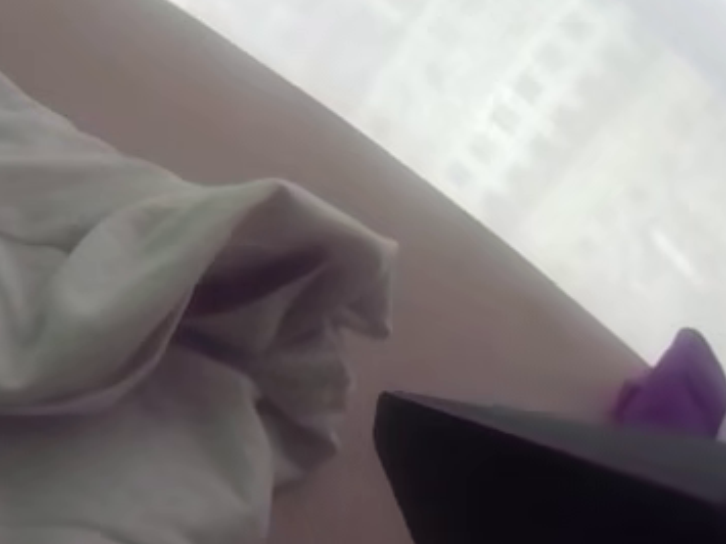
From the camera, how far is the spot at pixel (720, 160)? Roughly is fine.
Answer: 53 cm
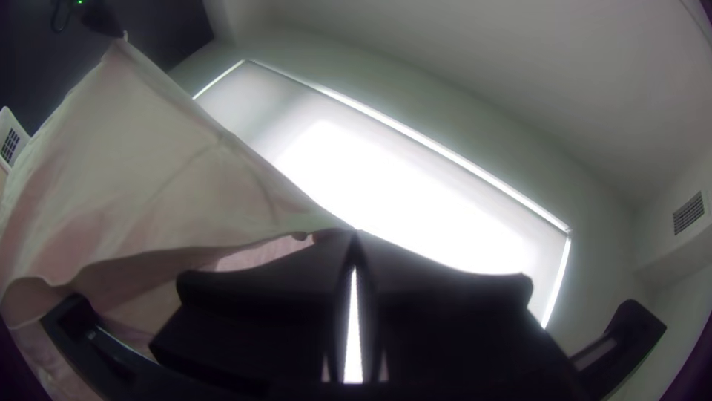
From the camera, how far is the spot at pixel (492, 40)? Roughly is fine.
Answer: 80 cm
